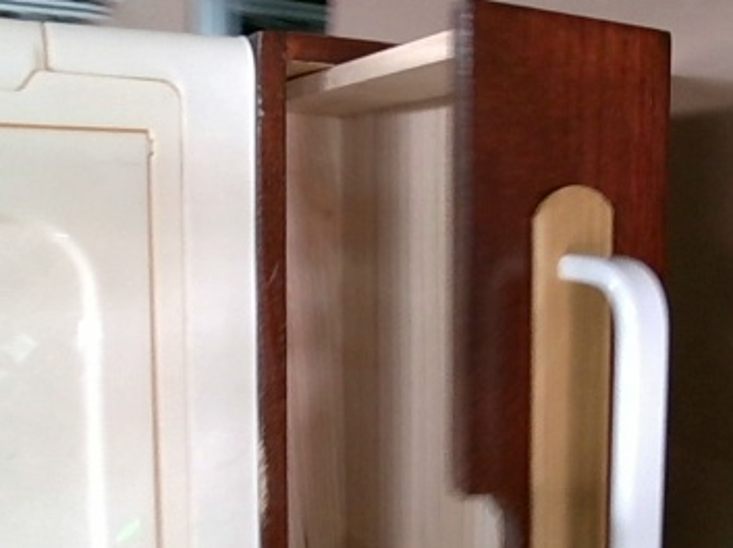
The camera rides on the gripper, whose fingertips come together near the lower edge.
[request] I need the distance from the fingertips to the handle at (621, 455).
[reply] About 0.081 m
